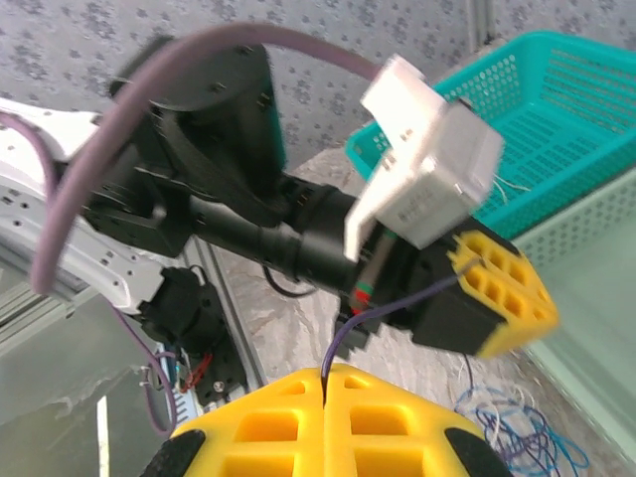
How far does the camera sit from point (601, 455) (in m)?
0.337

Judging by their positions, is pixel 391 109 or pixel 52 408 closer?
pixel 391 109

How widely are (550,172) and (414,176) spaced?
1.632ft

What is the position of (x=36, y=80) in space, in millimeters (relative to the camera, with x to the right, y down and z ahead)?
(-419, -234, 568)

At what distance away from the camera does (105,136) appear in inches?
5.27

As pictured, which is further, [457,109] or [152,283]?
[152,283]

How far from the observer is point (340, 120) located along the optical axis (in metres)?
0.826

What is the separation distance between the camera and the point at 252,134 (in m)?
0.164

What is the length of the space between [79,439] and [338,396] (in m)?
0.645

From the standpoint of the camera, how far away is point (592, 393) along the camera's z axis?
36.4 cm

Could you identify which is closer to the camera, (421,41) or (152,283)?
(152,283)

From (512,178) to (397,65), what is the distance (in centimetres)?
46.1

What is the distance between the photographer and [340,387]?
0.261ft

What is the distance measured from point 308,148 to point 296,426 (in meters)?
0.798

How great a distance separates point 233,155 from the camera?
0.166 meters

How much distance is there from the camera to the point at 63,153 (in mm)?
236

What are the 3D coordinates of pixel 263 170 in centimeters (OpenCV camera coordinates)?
(-2.6, -3.2, 18.2)

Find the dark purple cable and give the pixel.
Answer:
[383, 312]
